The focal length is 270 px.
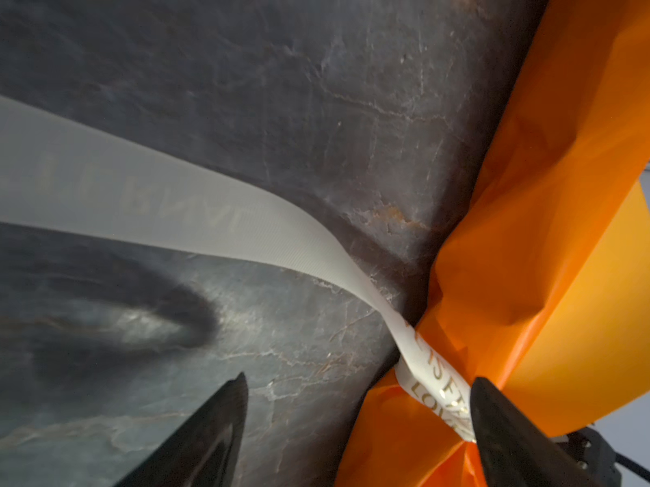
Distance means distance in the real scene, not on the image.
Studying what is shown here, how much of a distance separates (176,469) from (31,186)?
6.9 centimetres

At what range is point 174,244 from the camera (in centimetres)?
9.1

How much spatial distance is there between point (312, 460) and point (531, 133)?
0.228 metres

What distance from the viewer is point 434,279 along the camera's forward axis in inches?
6.94

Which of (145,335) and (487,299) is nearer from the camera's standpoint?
(145,335)

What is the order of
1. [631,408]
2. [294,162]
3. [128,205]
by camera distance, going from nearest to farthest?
1. [128,205]
2. [294,162]
3. [631,408]

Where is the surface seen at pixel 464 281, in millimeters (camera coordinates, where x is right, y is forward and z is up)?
(84, 156, -21)

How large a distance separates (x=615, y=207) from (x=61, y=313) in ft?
0.674

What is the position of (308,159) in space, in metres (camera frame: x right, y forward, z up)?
(-0.006, 0.105, 0.030)

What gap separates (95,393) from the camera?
0.095m

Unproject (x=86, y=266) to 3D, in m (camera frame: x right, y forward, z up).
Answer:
(-0.064, 0.082, -0.006)

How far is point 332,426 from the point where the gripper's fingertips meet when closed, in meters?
0.109

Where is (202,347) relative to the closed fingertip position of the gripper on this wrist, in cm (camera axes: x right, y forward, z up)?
(-5.4, 1.5, 1.3)

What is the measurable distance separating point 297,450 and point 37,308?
14.7 cm

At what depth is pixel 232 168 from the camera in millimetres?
92

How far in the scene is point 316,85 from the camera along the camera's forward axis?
9.7cm

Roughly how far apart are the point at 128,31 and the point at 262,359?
0.114 metres

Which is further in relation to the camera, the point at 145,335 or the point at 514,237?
the point at 514,237

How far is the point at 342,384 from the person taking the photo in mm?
172

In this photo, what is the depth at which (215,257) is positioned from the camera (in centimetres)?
10.0

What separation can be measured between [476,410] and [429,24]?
14.3 centimetres

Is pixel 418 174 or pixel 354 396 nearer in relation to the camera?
pixel 418 174

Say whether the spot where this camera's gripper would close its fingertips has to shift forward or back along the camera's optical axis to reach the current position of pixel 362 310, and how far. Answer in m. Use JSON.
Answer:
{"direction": "forward", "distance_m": 0.063}

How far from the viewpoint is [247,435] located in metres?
0.140

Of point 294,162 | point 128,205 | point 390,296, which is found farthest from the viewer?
point 390,296

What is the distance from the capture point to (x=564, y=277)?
4.76 inches

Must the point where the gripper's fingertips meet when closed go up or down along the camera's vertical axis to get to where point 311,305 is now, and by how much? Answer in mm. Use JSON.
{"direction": "up", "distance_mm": 22}
